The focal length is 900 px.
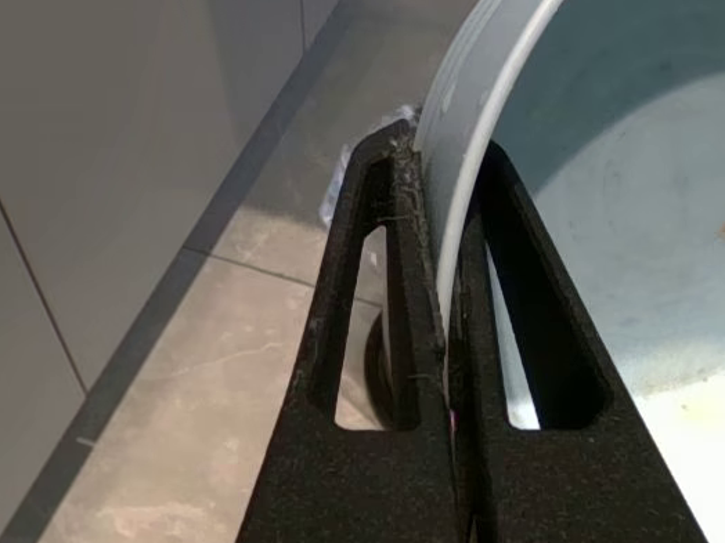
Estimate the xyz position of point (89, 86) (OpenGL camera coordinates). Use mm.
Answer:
(-198, 134, -637)

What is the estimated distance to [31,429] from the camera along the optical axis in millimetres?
700

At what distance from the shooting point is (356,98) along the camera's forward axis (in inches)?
45.45

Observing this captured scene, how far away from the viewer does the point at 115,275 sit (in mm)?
766

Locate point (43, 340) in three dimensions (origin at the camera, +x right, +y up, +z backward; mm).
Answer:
(-242, -52, -681)

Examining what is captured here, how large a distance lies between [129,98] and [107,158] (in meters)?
0.05

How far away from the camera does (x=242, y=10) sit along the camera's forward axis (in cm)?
85.5

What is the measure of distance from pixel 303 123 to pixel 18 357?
56.3cm

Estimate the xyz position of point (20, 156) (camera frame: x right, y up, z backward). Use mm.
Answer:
(-226, 76, -583)

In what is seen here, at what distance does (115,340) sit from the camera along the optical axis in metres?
0.80

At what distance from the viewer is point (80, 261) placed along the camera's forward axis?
702mm

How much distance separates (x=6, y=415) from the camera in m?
0.66

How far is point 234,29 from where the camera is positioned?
2.782 ft

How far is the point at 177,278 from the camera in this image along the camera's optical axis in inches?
39.35
